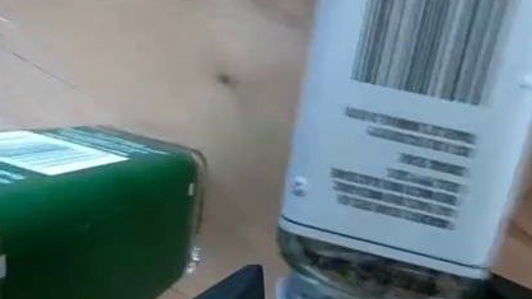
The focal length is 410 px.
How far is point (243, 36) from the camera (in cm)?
11.6
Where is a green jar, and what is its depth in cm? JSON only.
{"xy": [38, 242], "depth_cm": 7.0}
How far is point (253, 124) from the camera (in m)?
0.121
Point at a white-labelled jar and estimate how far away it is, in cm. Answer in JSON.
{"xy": [420, 146], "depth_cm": 7.3}
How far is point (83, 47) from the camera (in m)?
0.125
